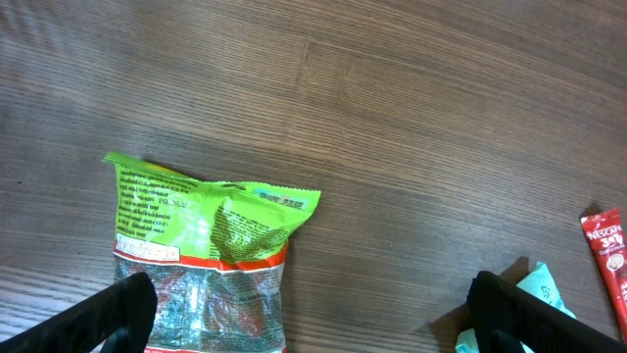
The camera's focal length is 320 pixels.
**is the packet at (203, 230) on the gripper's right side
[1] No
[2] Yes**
[1]

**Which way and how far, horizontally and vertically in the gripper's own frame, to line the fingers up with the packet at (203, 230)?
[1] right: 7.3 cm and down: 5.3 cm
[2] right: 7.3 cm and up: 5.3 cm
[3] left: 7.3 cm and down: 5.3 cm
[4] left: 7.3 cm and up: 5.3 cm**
[3]

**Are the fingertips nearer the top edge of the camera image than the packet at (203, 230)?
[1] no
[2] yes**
[1]

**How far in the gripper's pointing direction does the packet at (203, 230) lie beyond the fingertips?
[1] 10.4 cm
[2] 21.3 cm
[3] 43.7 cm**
[1]

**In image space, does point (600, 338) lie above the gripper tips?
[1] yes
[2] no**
[2]

